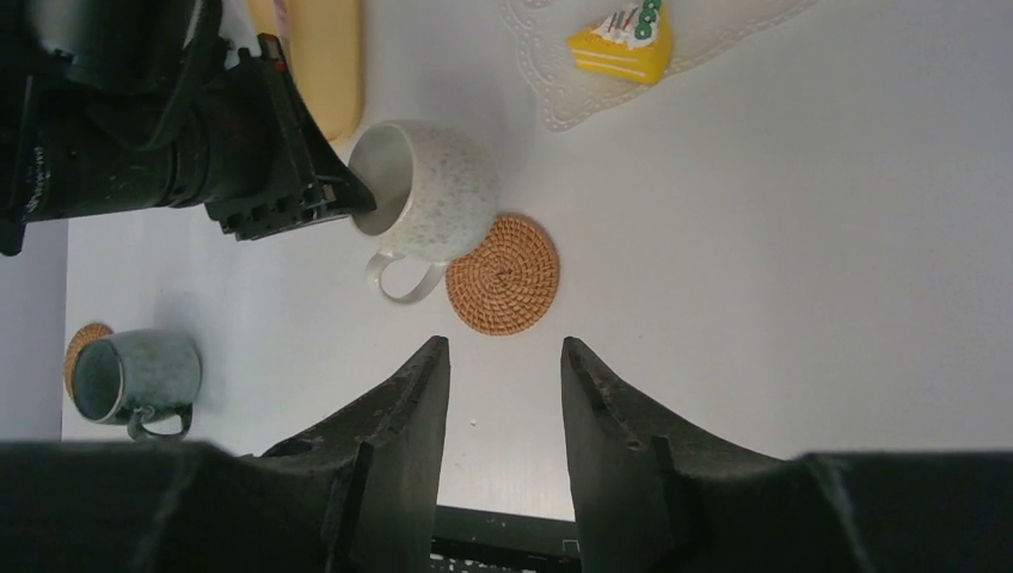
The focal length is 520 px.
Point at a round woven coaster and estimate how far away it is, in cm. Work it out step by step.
Location: (504, 277)
Opposite edges: (464, 321), (548, 239)
Apparent size = √((548 - 464)² + (321 - 239)²) = 117 px
Actual size ≈ 9.9 cm
Depth = focal length · actual size / apparent size = 520 · 9.9 / 117 = 44.0 cm
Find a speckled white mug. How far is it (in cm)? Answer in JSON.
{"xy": [419, 164], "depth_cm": 31.3}
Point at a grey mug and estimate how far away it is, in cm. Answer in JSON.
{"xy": [135, 379], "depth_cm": 47.8}
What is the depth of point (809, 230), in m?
0.338
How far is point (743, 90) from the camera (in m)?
0.358
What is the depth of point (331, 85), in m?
0.500
